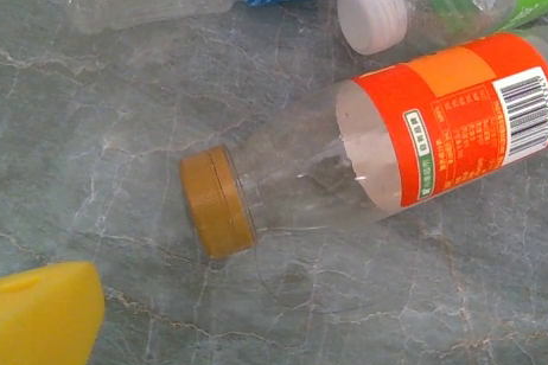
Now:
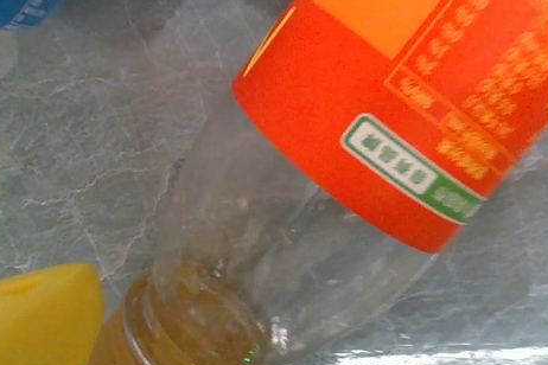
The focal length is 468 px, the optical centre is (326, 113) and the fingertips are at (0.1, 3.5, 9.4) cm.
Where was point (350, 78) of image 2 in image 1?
[417, 95]
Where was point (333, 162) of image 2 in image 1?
[396, 119]
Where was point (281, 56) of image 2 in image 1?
[389, 75]
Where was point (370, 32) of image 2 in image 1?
[432, 84]
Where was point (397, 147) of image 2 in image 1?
[422, 129]
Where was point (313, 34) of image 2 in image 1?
[408, 75]
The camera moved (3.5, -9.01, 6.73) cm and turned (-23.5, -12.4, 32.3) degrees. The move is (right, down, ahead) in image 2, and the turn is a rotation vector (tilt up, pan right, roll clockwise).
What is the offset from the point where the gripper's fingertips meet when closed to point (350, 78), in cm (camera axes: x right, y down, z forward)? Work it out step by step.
Match in image 1: (417, 95)
Lens distortion: small
Corrected for the turn = (417, 95) rotated by (23.5, 12.4, -32.3) degrees = (454, -201)
Disparity in y = -201 - 78 = -279 px
Pixels from centre = -201 - 113 = -314 px
Depth = (focal length * move down - pixels from centre * move ahead) / disparity = (468 * (-9.01) - (-314) * 6.73) / (-279) = (-4216.68 - (-2113.22)) / (-279) = -2103.46 / (-279) = 7.5 cm
Right of the camera = (x - centre x) * depth / focal length = (350 - 326) * 7.5 / 468 = 0.4 cm
Down from the camera = (y - centre y) * depth / focal length = (78 - 113) * 7.5 / 468 = -0.6 cm
From the fingertips = (right, down, depth) - fingertips = (0.4, -0.6, 7.5) - (0.1, 3.5, 9.4) = (0.3, -4.1, -1.9) cm
If I closed now, would that point be between the fingertips? no
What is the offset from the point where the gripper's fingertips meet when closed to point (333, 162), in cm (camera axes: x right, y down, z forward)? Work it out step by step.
Match in image 1: (396, 119)
Lens distortion: small
Corrected for the turn = (396, 119) rotated by (23.5, 12.4, -32.3) degrees = (445, -157)
Disparity in y = -157 - 162 = -319 px
Pixels from centre = -157 - 113 = -270 px
Depth = (focal length * move down - pixels from centre * move ahead) / disparity = (468 * (-9.01) - (-270) * 6.73) / (-319) = (-4216.68 - (-1817.1)) / (-319) = -2399.58 / (-319) = 7.5 cm
Right of the camera = (x - centre x) * depth / focal length = (333 - 326) * 7.5 / 468 = 0.1 cm
Down from the camera = (y - centre y) * depth / focal length = (162 - 113) * 7.5 / 468 = 0.8 cm
From the fingertips = (right, down, depth) - fingertips = (0.1, 0.8, 7.5) - (0.1, 3.5, 9.4) = (0.0, -2.7, -1.9) cm
If I closed now, would that point be between the fingertips? no
